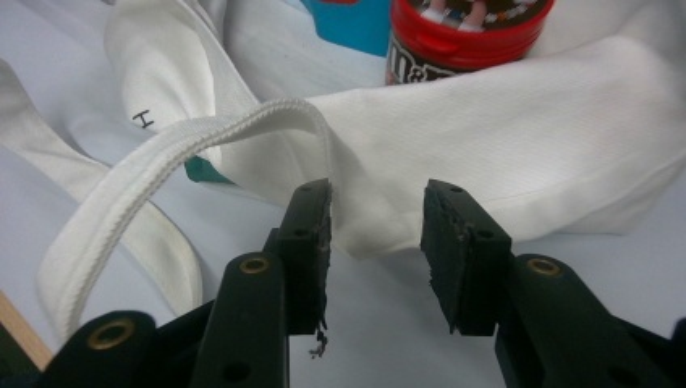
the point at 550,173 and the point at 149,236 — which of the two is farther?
the point at 149,236

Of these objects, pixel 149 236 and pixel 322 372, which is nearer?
pixel 322 372

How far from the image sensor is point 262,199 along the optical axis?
0.193 metres

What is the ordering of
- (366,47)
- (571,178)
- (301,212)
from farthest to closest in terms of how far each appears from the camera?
(366,47) → (571,178) → (301,212)

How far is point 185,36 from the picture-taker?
0.188m

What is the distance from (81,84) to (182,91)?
0.104 meters

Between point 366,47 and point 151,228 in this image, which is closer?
point 151,228

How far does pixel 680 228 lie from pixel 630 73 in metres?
0.097

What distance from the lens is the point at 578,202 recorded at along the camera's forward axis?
13.0 centimetres

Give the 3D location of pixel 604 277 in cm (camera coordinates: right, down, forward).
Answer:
(12.4, 4.0, 16.5)

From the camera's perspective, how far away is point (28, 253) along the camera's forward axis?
179 mm

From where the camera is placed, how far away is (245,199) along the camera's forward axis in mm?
194

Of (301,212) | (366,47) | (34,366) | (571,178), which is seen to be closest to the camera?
(301,212)

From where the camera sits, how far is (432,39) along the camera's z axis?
13.3 cm

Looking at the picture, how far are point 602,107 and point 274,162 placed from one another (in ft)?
0.436

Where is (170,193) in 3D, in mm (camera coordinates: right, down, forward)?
(-94, 0, 191)

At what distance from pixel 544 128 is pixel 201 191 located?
0.170 metres

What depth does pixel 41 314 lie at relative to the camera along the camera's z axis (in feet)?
0.543

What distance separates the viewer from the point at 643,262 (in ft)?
0.546

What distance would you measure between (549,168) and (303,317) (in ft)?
0.368

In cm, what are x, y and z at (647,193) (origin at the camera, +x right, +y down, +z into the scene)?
(12.2, 0.0, 13.9)

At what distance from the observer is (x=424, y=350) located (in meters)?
0.149
